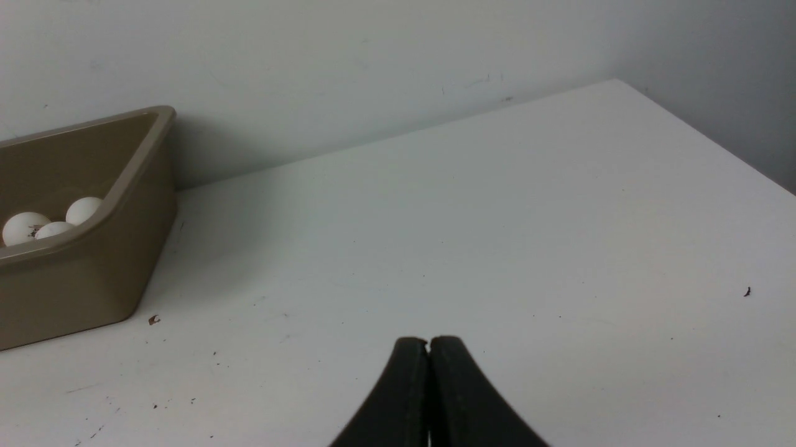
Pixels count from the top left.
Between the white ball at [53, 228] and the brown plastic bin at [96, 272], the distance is 14.2 cm.
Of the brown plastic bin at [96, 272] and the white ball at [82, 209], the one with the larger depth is the white ball.
